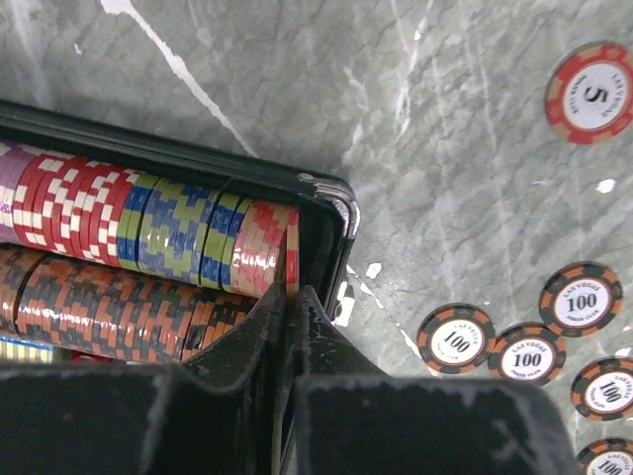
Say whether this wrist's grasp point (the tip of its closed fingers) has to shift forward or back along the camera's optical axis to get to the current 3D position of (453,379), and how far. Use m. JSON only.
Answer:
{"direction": "back", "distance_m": 0.115}

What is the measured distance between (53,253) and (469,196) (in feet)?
0.602

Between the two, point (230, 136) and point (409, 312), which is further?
point (409, 312)

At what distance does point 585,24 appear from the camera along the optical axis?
0.172m

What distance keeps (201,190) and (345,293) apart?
3.55 inches

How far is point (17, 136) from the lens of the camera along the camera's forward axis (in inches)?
6.30

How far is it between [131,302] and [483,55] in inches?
6.91

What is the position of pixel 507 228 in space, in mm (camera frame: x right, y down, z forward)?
(90, -4, 202)

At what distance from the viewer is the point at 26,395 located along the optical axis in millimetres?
33

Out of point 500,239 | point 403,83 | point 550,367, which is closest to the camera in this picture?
point 403,83

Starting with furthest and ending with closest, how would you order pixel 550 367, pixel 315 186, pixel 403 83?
pixel 550 367 > pixel 403 83 > pixel 315 186

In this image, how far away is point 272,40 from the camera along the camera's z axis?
0.175 m

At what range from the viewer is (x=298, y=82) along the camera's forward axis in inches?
7.11

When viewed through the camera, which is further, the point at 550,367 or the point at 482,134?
the point at 550,367

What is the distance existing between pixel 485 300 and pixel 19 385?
0.697 feet

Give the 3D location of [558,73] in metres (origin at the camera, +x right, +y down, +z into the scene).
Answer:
(0.100, -0.067, 0.176)

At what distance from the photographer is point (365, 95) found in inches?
7.16

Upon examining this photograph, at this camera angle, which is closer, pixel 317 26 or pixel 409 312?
pixel 317 26

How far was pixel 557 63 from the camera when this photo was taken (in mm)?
177

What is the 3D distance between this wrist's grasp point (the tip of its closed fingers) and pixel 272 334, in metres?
0.054

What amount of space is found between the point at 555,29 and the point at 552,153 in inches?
2.00

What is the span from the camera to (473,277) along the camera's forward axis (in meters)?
0.210

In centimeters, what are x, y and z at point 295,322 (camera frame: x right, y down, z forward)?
(-0.5, 2.1, 10.7)

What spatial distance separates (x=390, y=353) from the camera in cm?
22.6

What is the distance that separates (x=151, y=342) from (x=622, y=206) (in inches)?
8.56

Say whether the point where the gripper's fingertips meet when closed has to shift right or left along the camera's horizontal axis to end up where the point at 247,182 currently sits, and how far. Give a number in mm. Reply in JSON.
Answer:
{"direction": "left", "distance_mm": 19}

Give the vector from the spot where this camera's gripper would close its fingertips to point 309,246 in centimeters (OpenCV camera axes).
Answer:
(0.5, -1.5, 2.1)
